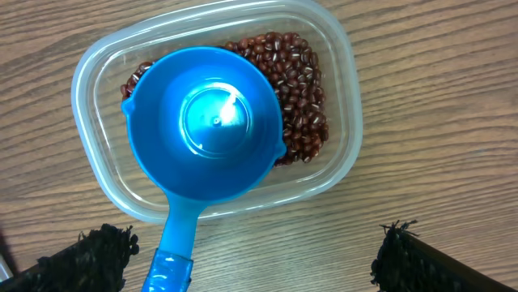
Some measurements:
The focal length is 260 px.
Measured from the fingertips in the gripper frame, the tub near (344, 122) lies 5.0 centimetres right, 2.0 centimetres up and 7.2 centimetres forward.
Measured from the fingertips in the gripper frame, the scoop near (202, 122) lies 3.8 centimetres left, 1.0 centimetres up and 10.0 centimetres forward.
